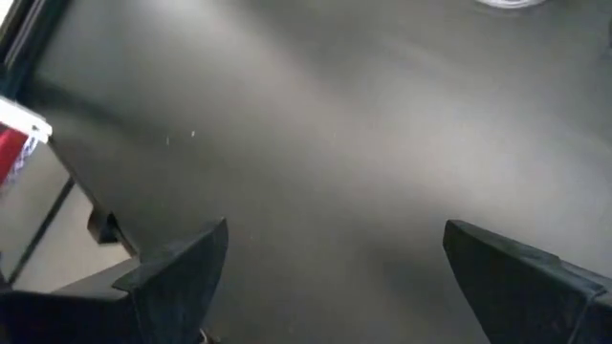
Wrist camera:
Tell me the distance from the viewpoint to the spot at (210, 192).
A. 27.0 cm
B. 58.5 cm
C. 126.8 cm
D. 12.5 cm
A
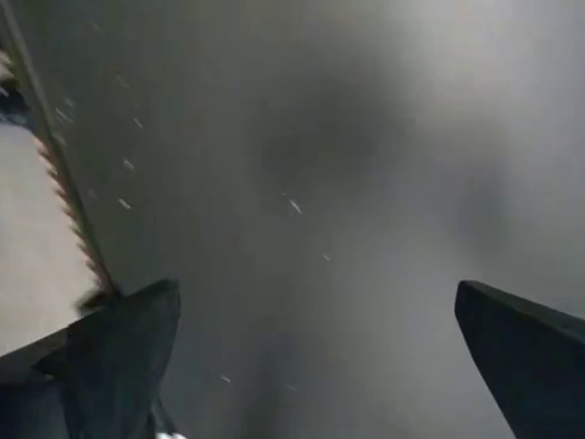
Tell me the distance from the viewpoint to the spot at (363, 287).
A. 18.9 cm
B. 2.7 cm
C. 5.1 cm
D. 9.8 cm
A
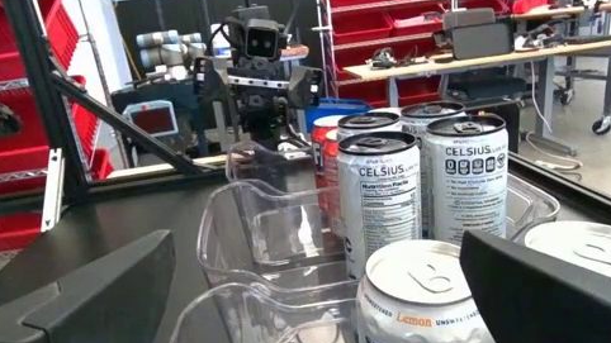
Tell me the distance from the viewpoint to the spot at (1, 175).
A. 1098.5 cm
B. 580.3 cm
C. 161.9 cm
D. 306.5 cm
C
